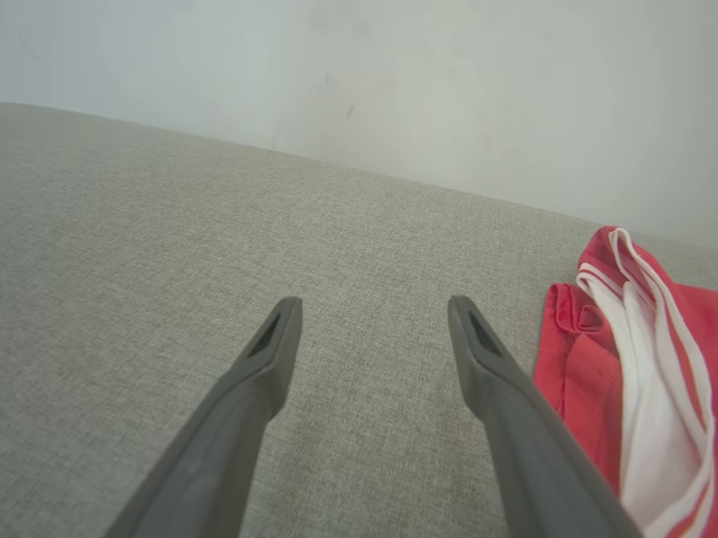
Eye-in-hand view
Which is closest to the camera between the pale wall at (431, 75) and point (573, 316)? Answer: point (573, 316)
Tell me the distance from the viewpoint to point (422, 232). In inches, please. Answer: about 9.1 inches
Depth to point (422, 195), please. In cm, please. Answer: about 29.0 centimeters
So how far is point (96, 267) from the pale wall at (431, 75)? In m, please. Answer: about 0.372 meters
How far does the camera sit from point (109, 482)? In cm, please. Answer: about 11.5 centimeters
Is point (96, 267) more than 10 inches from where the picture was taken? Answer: no
